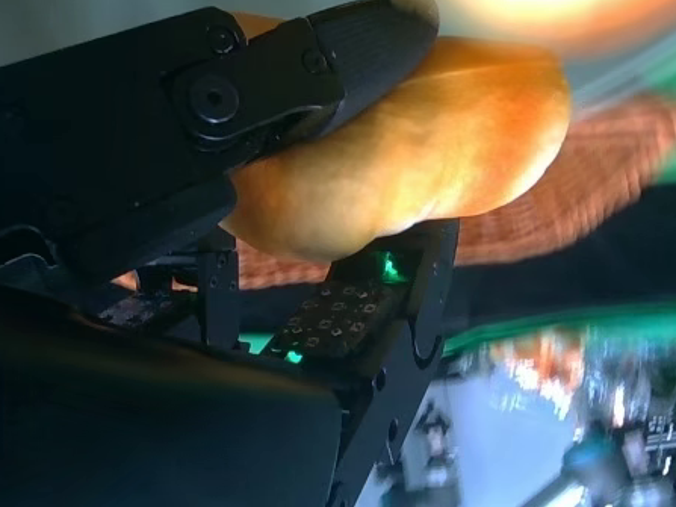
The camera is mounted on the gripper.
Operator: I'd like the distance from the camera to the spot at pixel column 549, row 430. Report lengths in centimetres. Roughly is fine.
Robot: Somewhere near 186 centimetres.
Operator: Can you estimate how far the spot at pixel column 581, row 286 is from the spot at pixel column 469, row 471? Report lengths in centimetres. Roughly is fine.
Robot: Roughly 126 centimetres.
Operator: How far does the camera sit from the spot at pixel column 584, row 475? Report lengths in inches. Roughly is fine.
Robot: Looks like 54 inches.
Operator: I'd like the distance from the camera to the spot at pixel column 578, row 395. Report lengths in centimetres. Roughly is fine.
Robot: The camera is 91 centimetres from the spot at pixel column 578, row 395.
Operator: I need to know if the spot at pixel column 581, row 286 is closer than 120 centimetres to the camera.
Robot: Yes
